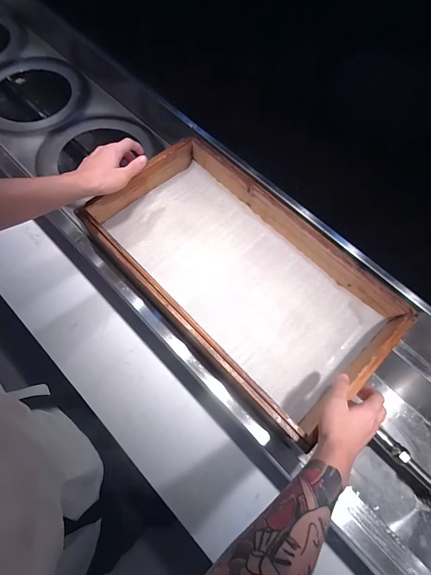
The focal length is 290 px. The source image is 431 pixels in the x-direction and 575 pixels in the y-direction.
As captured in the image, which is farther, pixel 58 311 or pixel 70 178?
pixel 58 311

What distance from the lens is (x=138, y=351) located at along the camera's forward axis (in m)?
0.647

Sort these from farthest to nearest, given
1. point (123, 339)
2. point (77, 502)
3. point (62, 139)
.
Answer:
point (62, 139) → point (123, 339) → point (77, 502)

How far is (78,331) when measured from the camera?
661 millimetres

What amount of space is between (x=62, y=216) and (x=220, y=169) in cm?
34.7

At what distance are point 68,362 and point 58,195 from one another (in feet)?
1.243

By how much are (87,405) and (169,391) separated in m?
0.175

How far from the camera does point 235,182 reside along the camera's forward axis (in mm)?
615

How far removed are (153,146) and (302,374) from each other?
0.661m

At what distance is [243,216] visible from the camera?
0.641 metres

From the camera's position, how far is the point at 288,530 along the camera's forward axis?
269mm

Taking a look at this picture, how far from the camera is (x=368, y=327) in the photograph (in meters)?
0.547

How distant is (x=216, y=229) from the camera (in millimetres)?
629

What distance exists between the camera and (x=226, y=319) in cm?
55.6

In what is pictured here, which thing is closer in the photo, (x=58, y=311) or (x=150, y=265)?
(x=150, y=265)

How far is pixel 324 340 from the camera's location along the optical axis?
0.536 m

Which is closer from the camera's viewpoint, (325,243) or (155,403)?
(325,243)

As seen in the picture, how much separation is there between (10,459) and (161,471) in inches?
13.37

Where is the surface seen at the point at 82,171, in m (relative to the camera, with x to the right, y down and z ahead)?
(-0.214, -0.186, 0.472)

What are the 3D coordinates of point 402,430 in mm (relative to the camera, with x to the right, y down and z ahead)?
(402, 309, 622)

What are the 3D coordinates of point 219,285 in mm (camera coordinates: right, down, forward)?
(7, -3, 582)

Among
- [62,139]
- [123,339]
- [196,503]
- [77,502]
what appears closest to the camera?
[77,502]

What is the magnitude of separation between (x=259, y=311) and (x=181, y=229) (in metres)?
0.241
